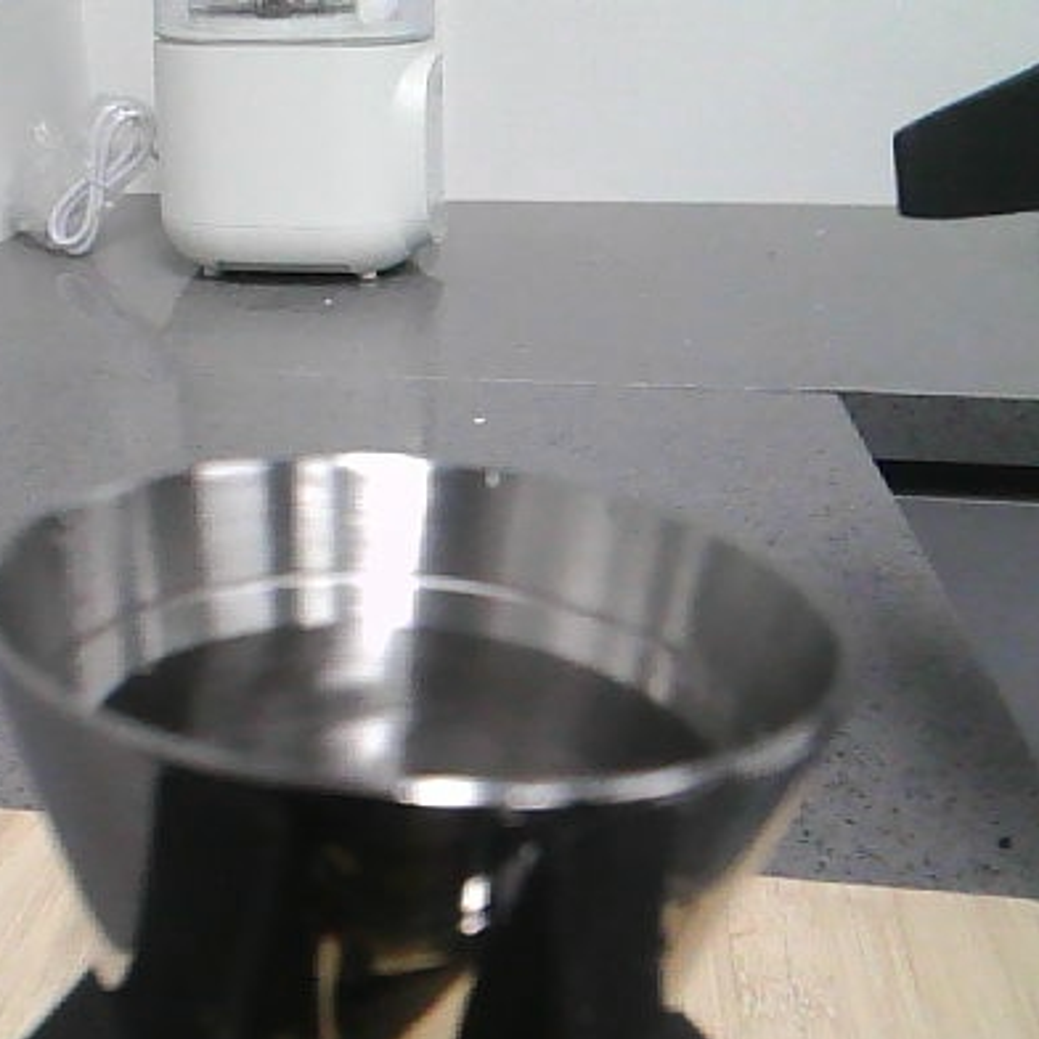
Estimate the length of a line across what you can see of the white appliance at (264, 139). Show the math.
Actual span ≈ 19.9 cm
Edges: (160, 139), (441, 139)
Span in pixels = 441 - 160 = 281 px
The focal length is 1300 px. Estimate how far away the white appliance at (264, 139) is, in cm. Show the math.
Distance = focal length * actual span / span in pixels = 1300 * 19.9 / 281 = 92.1 cm
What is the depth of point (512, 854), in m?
0.065
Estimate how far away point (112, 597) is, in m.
0.112
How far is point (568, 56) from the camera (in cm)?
117.3
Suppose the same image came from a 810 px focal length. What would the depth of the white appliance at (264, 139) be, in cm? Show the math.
Distance = focal length * actual span / span in pixels = 810 * 19.9 / 281 = 57.4 cm
